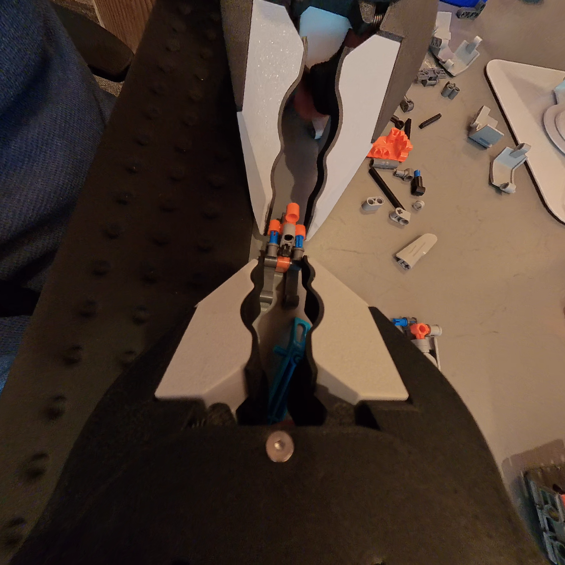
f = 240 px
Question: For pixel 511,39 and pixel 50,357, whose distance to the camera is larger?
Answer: pixel 511,39

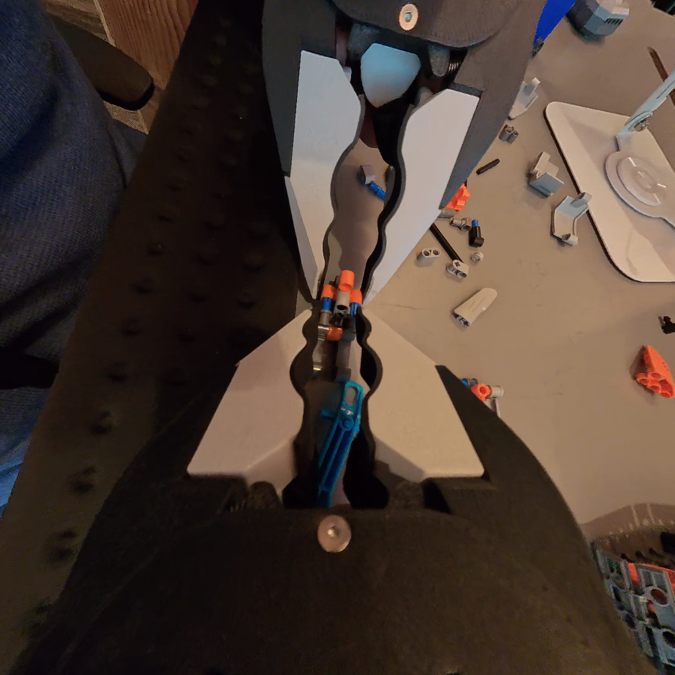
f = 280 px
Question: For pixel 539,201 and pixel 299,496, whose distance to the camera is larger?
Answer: pixel 539,201

